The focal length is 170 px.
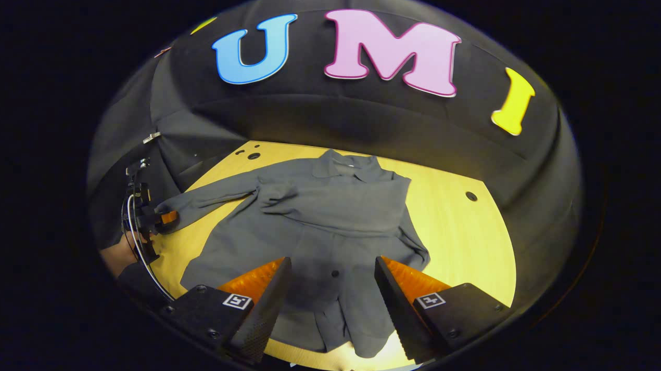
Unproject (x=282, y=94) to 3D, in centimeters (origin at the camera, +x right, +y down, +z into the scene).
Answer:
(-15.4, -33.9, 45.3)

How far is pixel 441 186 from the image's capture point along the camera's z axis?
478 mm

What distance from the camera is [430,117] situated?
39.7cm

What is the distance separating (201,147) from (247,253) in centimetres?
76.6

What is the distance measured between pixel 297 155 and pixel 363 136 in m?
0.256

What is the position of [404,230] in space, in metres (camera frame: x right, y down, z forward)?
(0.164, 0.114, 0.332)

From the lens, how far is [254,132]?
622 millimetres

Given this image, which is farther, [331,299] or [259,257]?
[259,257]

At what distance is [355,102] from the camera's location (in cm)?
43.2

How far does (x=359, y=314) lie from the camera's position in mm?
196

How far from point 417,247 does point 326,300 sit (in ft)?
0.706

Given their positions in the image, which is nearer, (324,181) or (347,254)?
(347,254)

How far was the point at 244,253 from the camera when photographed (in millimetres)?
298

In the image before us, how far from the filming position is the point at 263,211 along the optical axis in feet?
1.201

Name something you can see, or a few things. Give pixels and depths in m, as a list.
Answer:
- grey collared shirt [329, 227]: 0.351 m

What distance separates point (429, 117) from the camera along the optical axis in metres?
0.400

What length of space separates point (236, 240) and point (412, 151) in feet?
2.046
